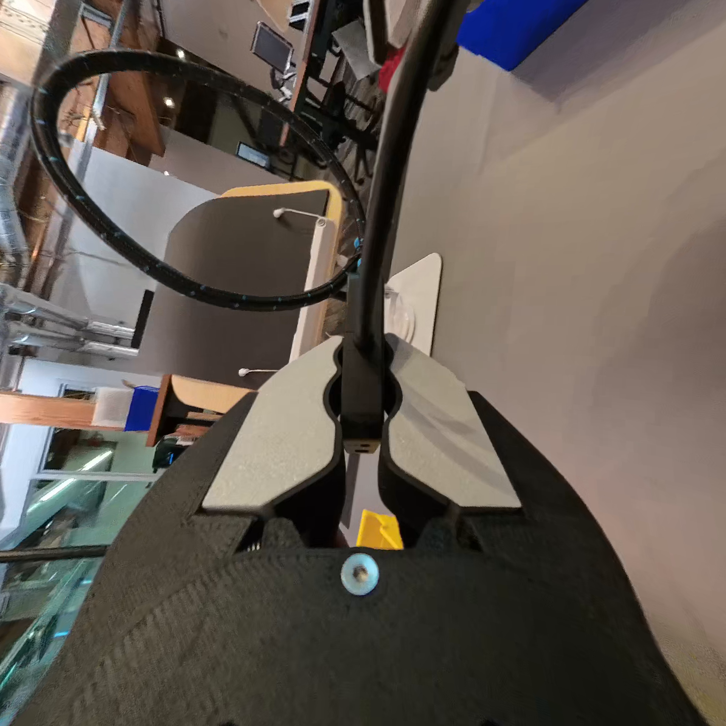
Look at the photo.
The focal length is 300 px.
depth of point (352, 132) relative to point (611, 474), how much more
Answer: 212.9cm
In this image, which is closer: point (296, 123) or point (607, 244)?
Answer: point (296, 123)
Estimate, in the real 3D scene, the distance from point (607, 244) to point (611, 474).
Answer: 17.8cm
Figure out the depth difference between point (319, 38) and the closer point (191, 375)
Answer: 147.1cm
